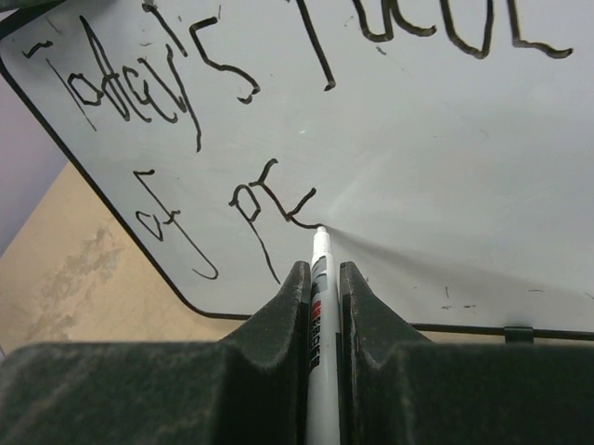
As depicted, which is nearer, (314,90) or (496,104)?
(496,104)

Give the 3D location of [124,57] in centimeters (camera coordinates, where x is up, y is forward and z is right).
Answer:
(7.3, 18.6, -7.6)

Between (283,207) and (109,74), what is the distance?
0.334 ft

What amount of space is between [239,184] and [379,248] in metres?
0.077

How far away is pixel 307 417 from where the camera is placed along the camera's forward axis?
0.086m

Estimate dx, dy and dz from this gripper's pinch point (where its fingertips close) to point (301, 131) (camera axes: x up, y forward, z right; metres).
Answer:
(0.067, 0.025, -0.009)

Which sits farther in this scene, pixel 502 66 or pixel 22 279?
pixel 22 279

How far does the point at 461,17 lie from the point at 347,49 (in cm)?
3.9

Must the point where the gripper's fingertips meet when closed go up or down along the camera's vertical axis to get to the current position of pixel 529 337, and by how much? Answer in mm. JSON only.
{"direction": "down", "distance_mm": 29}

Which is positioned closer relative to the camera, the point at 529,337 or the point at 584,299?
the point at 584,299

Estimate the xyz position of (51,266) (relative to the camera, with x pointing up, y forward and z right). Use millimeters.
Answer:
(-53, 502, -291)

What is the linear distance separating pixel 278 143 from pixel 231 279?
116 millimetres

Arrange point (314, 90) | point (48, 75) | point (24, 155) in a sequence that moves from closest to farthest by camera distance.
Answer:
point (314, 90), point (48, 75), point (24, 155)

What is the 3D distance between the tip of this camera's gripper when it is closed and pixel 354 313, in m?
0.046

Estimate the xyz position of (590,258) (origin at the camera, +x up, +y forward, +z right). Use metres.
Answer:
(-0.014, 0.151, 0.118)

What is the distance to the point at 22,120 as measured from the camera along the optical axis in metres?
0.568

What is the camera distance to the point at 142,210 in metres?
0.256

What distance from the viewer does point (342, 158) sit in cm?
17.2

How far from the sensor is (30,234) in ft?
1.857

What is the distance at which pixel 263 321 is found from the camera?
10.6cm

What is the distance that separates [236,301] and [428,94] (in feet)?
0.633

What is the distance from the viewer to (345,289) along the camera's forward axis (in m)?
0.125

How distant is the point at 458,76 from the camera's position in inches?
5.17

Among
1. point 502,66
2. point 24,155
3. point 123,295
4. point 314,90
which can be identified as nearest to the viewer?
point 502,66

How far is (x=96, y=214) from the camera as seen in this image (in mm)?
497

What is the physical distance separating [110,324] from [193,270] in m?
0.178

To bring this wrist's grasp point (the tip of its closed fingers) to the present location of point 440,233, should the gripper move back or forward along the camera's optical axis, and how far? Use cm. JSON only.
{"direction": "forward", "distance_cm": 2.7}
